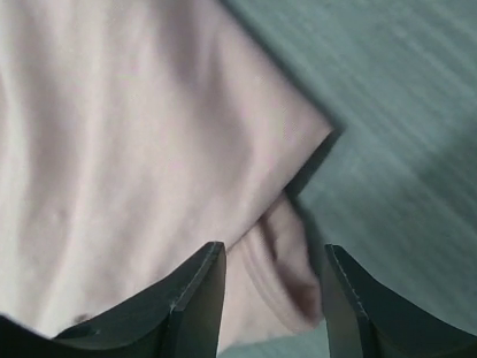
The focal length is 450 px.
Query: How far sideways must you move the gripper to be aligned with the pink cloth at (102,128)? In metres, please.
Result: 0.068m left
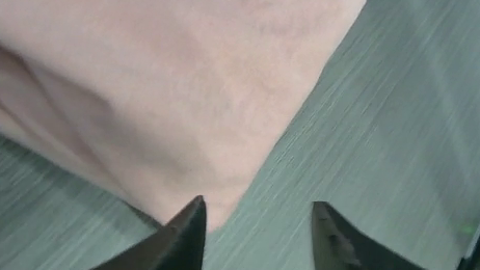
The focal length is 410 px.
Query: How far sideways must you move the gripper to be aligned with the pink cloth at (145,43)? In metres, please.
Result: 0.045m left
